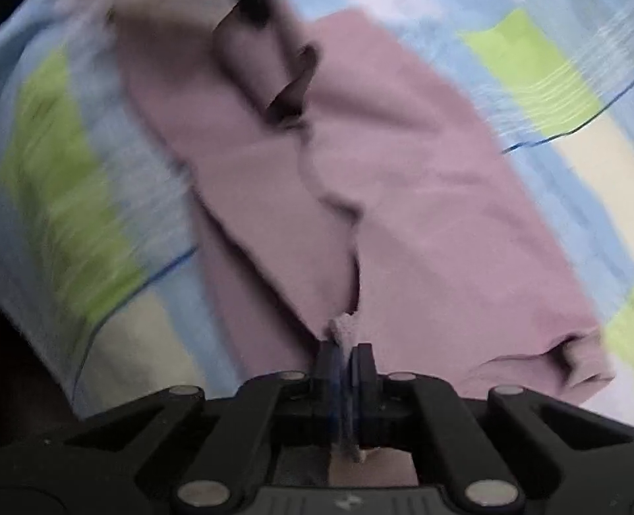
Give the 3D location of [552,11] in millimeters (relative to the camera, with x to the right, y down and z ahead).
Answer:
(294, -308, 514)

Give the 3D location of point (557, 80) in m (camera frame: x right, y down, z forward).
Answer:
(0.290, -0.214, 0.522)

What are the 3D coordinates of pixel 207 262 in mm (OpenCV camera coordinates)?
(-47, 2, 207)

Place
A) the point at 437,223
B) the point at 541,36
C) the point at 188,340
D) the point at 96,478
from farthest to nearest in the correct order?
the point at 541,36
the point at 437,223
the point at 188,340
the point at 96,478

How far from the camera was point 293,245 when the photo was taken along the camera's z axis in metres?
0.223

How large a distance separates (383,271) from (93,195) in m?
0.148

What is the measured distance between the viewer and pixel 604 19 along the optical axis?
0.480 meters

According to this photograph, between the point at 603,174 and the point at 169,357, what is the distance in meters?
0.484

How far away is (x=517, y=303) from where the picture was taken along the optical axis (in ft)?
0.893

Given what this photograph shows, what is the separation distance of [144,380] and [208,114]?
5.37 inches

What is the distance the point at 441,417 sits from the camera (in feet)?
0.266

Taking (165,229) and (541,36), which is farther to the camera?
(541,36)

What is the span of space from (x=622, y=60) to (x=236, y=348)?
0.561m

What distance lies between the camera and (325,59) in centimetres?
32.8

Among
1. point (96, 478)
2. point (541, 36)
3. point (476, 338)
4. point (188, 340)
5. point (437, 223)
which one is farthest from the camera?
point (541, 36)

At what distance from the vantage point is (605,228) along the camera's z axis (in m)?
0.405

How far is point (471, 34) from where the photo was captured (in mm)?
530

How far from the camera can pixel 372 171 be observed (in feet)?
0.920

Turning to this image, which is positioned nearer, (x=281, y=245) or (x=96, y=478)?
(x=96, y=478)

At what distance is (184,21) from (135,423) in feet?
0.857

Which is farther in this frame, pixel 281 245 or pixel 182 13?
pixel 182 13

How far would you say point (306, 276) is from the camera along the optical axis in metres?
0.217

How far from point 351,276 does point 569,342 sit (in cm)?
14.6
